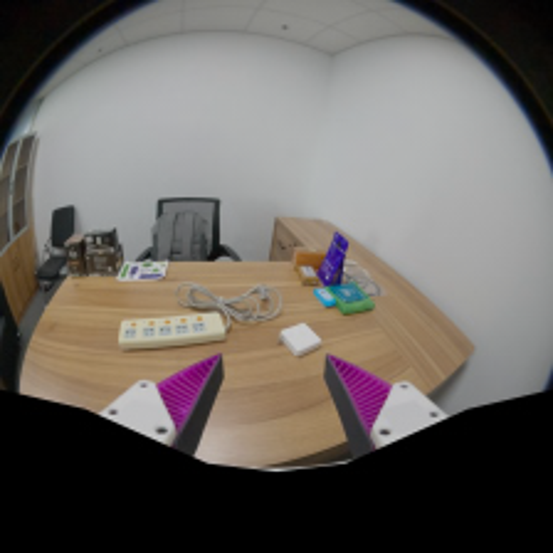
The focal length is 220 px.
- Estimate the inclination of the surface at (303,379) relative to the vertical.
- 90 deg.
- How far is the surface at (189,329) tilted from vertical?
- 89 deg.
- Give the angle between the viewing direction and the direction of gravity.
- 61 deg.
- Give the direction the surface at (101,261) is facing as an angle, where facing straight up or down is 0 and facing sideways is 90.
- 87 deg.
